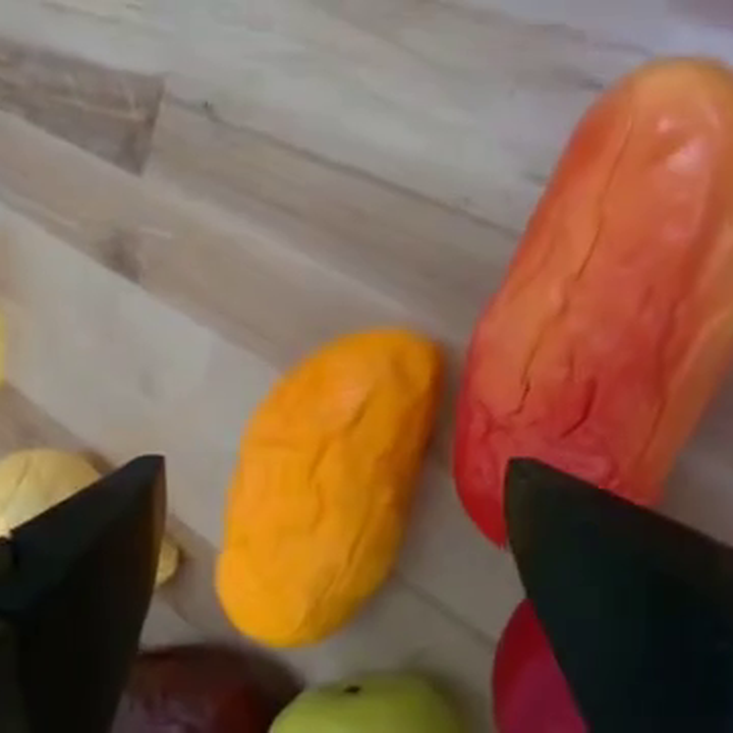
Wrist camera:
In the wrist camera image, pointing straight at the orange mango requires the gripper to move down.
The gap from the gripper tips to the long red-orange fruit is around 7 cm.
